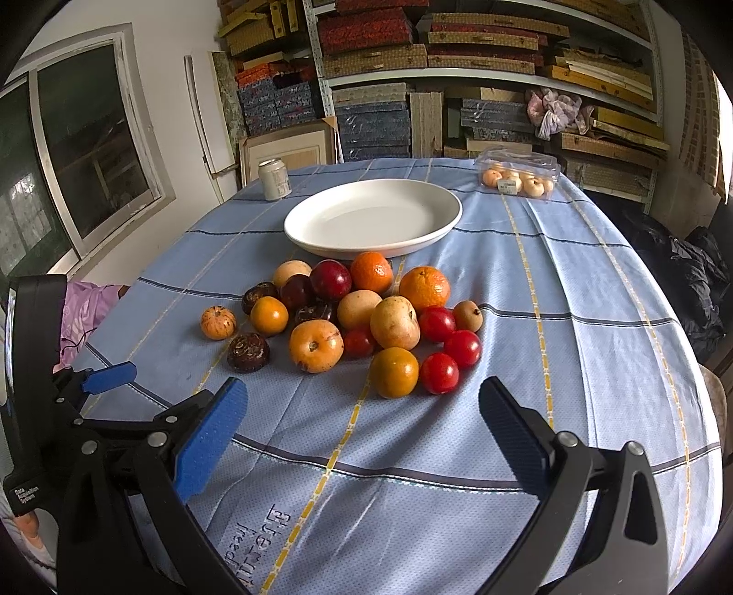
whats closer to the camera pixel (565, 221) or pixel (482, 503) Answer: I'd say pixel (482, 503).
how much behind pixel (430, 168) is pixel (390, 86)
Give it in cm. A rough figure will do. Answer: That's about 51 centimeters.
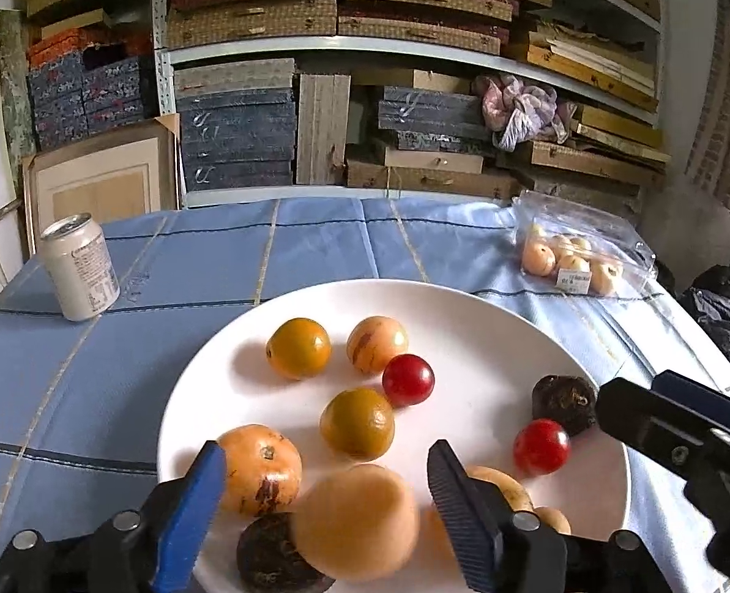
whats closer to the camera pixel (62, 237) or pixel (562, 320) Answer: I'd say pixel (62, 237).
how much behind pixel (68, 494) is pixel (429, 312)
Give it in cm. A rough figure will do. Answer: That's about 14 centimeters.
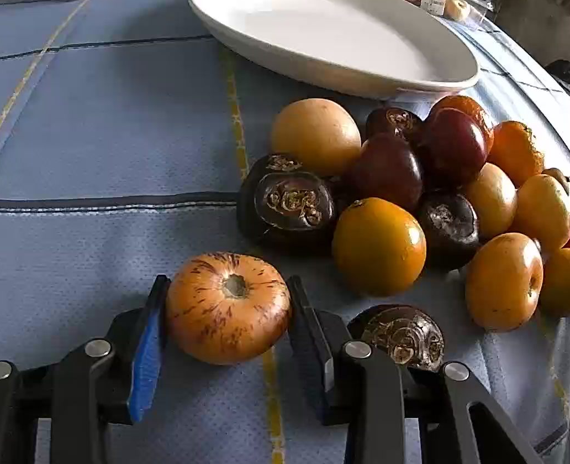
whats closer to the camera pixel (287, 29) or pixel (121, 247) Answer: I'd say pixel (121, 247).
how much behind pixel (397, 286) is pixel (425, 54)
Give it in cm. A rough figure will do. Answer: That's about 15 centimeters.
